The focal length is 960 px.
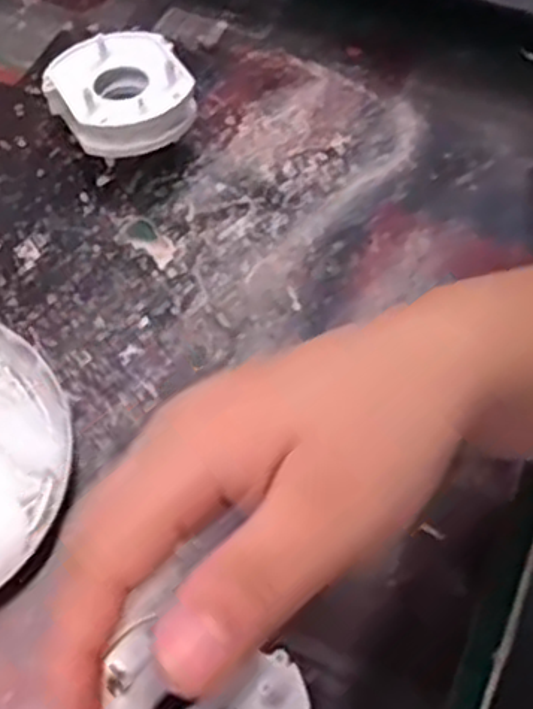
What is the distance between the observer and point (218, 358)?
1.297 feet

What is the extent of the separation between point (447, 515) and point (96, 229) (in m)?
0.195

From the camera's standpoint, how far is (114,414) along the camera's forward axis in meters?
0.381

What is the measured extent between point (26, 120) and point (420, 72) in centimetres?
20.3

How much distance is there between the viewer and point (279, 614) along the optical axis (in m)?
0.203

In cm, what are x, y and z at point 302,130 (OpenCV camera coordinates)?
(1.8, -11.0, 46.2)

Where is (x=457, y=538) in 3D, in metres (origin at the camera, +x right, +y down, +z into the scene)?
(0.069, 0.066, 0.359)

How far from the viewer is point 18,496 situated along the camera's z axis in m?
0.357

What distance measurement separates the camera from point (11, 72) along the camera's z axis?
47.3cm

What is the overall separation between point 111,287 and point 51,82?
10.3 cm

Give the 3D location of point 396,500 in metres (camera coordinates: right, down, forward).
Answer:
(0.029, 0.032, 0.221)

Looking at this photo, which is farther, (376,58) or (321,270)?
(376,58)

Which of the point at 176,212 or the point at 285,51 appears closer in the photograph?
the point at 176,212

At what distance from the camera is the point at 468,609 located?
0.351m

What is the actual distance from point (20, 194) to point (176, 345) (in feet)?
0.364

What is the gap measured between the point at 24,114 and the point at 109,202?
73mm

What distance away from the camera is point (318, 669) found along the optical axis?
0.338 m

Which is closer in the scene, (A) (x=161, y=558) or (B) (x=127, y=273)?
(A) (x=161, y=558)

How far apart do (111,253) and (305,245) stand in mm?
87

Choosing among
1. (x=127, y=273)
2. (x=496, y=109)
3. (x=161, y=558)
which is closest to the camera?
(x=161, y=558)

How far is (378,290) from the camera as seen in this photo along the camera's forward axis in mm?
414

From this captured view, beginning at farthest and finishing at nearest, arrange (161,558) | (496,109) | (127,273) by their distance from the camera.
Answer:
(496,109) > (127,273) > (161,558)

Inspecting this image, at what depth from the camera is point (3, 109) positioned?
462 mm
